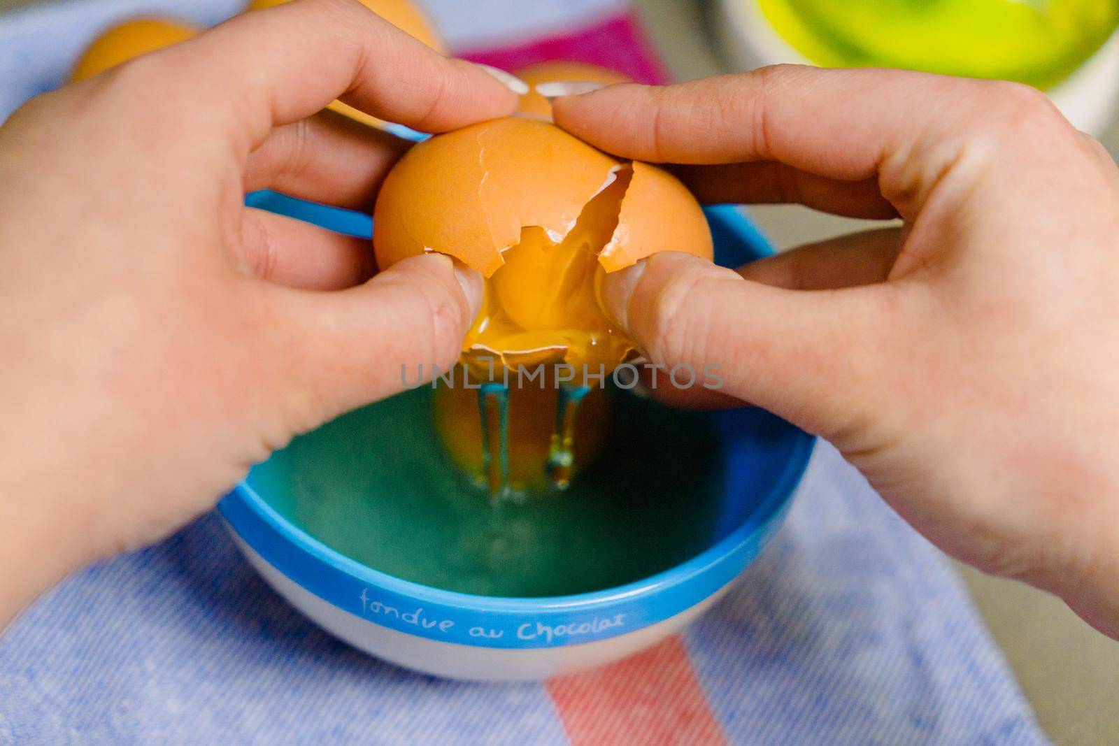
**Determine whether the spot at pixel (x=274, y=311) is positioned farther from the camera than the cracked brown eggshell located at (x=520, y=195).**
No.

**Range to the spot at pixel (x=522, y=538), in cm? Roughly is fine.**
28 centimeters.

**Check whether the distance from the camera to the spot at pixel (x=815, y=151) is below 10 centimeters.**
No.

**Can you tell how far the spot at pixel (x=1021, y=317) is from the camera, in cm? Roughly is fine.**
21 centimeters.

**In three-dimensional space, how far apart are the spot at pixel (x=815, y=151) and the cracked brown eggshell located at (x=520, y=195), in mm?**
51 millimeters.

